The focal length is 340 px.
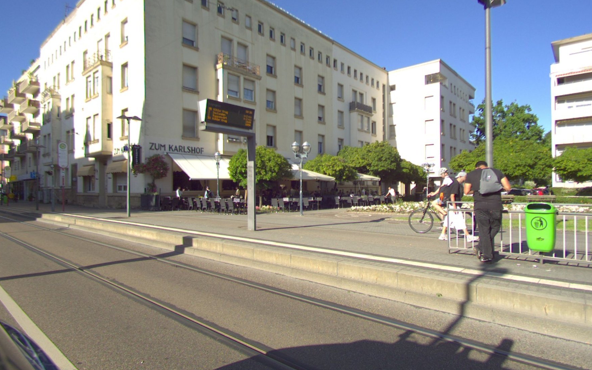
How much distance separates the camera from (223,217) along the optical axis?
667 inches

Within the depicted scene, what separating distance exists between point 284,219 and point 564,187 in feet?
120

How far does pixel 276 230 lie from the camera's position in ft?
33.2

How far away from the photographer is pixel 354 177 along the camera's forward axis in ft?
93.2

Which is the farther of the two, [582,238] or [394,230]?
[394,230]

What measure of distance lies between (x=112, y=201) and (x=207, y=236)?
21383mm

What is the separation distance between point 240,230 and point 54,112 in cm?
3525

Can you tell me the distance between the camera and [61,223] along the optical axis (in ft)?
47.6

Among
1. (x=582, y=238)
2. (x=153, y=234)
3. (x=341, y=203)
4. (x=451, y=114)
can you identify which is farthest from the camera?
(x=451, y=114)

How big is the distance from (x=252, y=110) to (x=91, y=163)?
25.6 meters

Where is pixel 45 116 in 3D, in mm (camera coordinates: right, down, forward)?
(-27694, -7398, 37305)

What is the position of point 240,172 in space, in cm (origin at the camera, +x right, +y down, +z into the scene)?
(-344, -75, 2089)

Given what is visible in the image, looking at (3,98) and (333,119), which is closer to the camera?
(333,119)

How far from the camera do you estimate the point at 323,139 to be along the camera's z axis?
38.1 meters

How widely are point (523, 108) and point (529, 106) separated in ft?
3.20

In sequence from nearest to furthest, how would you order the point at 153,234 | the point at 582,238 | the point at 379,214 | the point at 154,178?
the point at 582,238 → the point at 153,234 → the point at 379,214 → the point at 154,178

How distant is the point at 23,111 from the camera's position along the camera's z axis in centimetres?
4589

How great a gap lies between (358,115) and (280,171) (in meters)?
23.7

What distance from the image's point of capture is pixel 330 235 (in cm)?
894

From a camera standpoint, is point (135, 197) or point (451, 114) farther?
point (451, 114)

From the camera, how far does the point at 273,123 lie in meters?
31.9

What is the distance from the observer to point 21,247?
9236 mm

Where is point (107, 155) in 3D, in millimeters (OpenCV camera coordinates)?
(-14606, -2258, 26107)
